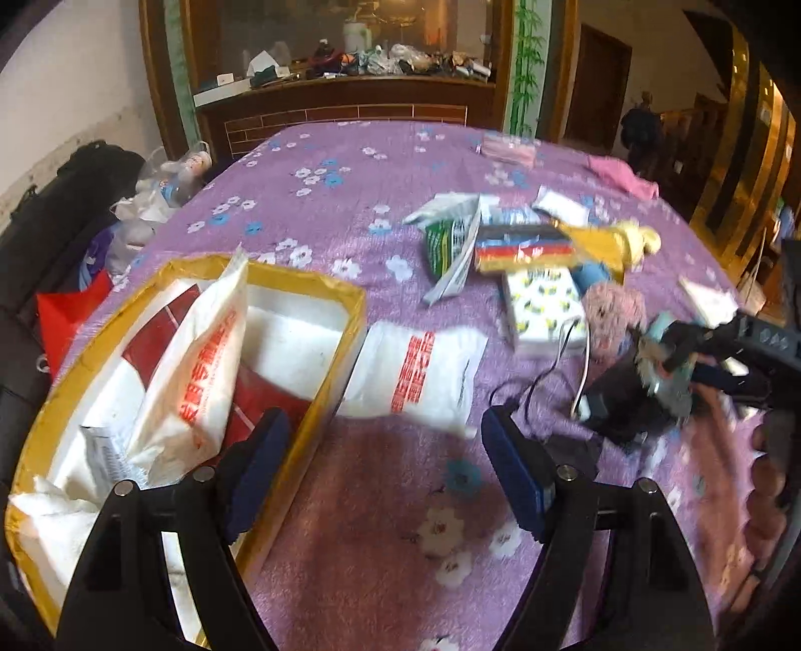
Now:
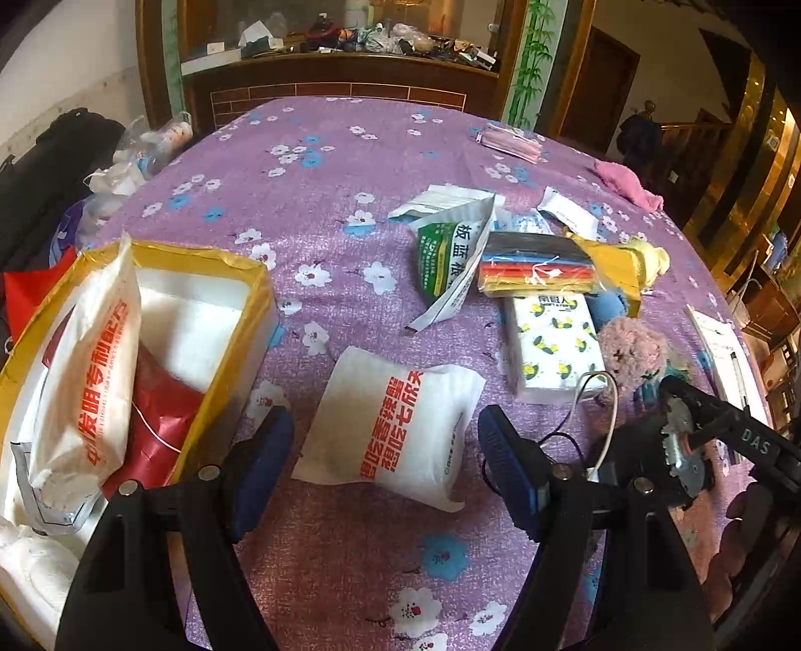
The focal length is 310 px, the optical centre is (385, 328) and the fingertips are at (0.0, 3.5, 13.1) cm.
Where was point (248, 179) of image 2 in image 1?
[279, 198]
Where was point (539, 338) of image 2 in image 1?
[528, 303]
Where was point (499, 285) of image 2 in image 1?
[492, 265]
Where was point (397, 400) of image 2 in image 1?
[417, 353]
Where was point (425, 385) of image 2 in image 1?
[438, 342]
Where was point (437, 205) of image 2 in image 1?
[442, 208]
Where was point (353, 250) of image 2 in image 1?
[377, 246]
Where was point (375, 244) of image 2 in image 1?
[394, 241]
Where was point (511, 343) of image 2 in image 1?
[508, 311]
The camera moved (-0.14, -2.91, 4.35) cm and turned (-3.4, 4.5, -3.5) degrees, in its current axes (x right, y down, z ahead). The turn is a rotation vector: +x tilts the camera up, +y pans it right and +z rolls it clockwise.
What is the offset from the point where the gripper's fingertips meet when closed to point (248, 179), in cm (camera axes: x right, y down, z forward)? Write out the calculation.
In image 1: (279, 198)
Lens distortion: too large to triangulate
Estimated depth ≈ 26.5 cm
Right of the camera ≈ -13.9 cm
Down from the camera ≈ -15.1 cm
From the fingertips = (right, down, depth) - fingertips = (-13.9, -15.1, 26.5) - (0.0, 3.5, 13.1) = (-13.9, -18.6, 13.4) cm
Would the fingertips close on that exact spot? no
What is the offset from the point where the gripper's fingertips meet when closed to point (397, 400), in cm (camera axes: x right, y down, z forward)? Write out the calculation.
In image 1: (417, 353)
Lens distortion: small
With the camera's turn undone = (417, 353) rotated by (3.4, -4.5, 3.5) degrees = (391, 336)
Shift in y = 336 - 400 = -64 px
Pixels from centre = 336 - 328 = 8 px
Depth = (focal length × move down - pixels from centre × move ahead) / shift = (310 × (-2.91) - 8 × 4.35) / (-64) = (-902.1 - 34.8) / (-64) = -936.9 / (-64) = 14.6 cm
Right of the camera = (x - centre x) × depth / focal length = (397 - 385) × 14.6 / 310 = 0.6 cm
Down from the camera = (y - centre y) × depth / focal length = (400 - 328) × 14.6 / 310 = 3.4 cm
From the fingertips = (right, down, depth) - fingertips = (0.6, 3.4, 14.6) - (0.0, 3.5, 13.1) = (0.6, -0.1, 1.5) cm
Would the fingertips close on that exact spot? maybe
